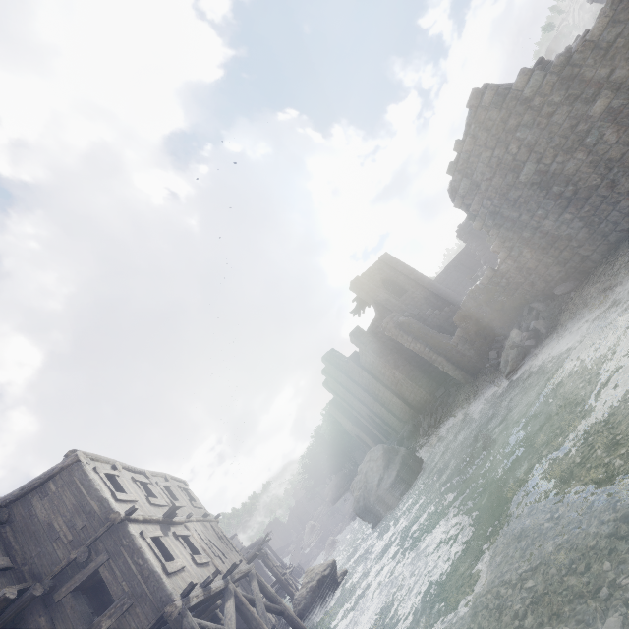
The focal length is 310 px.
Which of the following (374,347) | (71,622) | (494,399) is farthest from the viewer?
(374,347)

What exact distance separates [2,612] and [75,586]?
1.43 m

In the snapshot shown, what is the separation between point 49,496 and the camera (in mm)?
9414

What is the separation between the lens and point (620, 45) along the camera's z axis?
8797 millimetres

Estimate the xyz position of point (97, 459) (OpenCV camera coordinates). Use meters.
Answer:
(-7.59, 5.07, 11.01)

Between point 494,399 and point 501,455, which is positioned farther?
point 494,399

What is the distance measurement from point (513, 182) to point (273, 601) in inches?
842

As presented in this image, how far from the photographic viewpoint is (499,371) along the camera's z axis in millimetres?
17016

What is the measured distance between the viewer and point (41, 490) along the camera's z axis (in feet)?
31.4

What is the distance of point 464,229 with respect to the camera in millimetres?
30562

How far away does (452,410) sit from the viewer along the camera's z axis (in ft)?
73.9

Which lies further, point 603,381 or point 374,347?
point 374,347

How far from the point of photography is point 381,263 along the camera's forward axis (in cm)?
3425

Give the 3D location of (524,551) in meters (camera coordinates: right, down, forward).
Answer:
(4.29, 4.85, 6.43)

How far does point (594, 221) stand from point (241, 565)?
20511 mm

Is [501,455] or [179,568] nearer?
[179,568]

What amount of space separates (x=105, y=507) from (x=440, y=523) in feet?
37.2

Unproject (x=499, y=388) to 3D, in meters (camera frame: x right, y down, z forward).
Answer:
(9.19, 3.68, 15.59)

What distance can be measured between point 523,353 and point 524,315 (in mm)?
2141

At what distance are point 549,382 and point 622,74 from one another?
953cm

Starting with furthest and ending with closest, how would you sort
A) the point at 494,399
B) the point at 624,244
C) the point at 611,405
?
the point at 494,399, the point at 624,244, the point at 611,405

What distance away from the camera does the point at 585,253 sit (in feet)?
40.6

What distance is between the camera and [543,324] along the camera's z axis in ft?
45.0
